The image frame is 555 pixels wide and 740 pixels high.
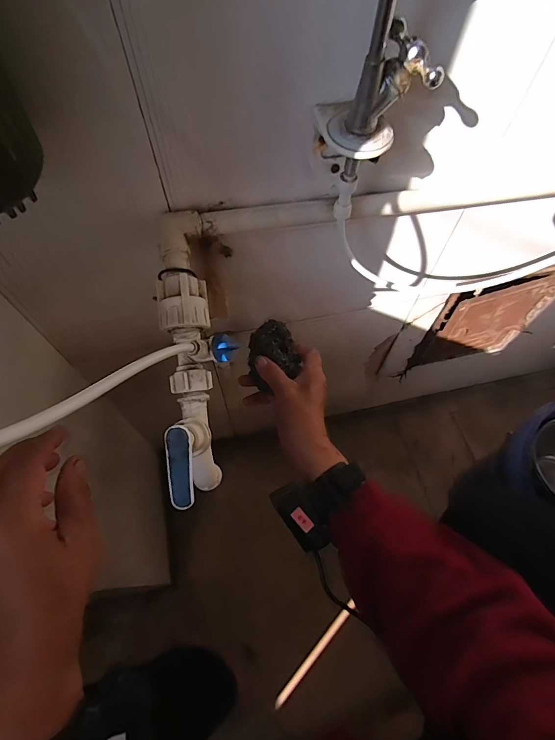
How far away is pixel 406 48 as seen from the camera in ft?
0.756

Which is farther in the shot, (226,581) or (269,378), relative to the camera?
(226,581)

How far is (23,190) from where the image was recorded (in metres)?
0.222

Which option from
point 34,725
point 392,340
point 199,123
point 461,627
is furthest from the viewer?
point 392,340

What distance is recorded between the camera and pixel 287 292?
0.460 meters

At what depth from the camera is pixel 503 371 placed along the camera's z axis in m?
0.909

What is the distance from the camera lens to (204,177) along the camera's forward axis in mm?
310

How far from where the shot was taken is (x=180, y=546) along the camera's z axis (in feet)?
2.407

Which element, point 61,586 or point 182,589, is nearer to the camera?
point 61,586

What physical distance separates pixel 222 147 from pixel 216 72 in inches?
1.83

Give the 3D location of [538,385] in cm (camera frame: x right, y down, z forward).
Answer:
(60.7, 3.6, 89.1)

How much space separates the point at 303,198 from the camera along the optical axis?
346 mm

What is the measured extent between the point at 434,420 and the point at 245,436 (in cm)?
44.0

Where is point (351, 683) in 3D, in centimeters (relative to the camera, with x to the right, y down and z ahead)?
(12.5, 52.9, 64.6)

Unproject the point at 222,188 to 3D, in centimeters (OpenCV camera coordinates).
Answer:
(-4.6, -15.2, 32.1)

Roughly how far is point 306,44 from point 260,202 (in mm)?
113

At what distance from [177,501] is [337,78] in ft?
1.025

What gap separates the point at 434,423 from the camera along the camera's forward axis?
34.89 inches

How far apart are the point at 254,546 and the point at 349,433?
306 mm

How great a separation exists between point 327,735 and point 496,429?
2.138 feet

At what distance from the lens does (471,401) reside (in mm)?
928

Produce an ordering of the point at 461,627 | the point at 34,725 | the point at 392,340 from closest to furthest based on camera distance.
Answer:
the point at 34,725 < the point at 461,627 < the point at 392,340

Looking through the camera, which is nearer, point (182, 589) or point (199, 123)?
point (199, 123)
